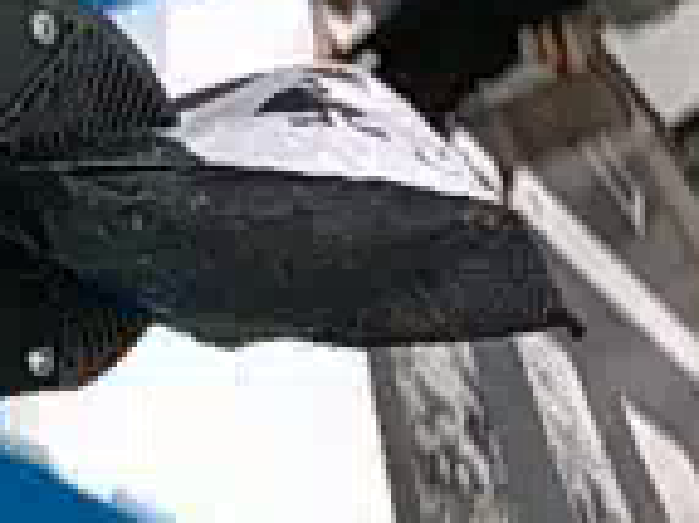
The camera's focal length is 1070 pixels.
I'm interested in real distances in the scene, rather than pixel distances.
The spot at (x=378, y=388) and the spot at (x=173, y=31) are one hundred seventy-seven centimetres apart.
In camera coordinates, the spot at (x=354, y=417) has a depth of fifty-four centimetres.
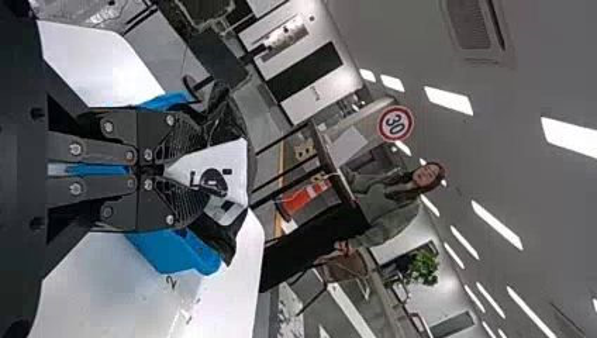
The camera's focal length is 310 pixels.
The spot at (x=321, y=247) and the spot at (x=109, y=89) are one hundred seventy-two centimetres apart.
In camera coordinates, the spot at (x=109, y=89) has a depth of fifty-two centimetres.
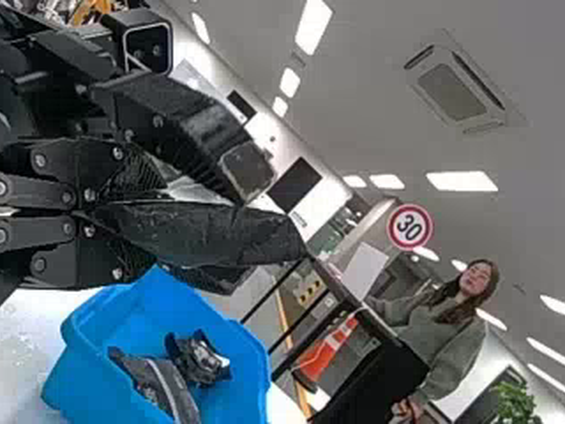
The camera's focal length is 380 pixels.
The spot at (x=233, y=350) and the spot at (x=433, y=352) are one hundred seventy centimetres apart.
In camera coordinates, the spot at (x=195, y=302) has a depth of fifty-five centimetres.
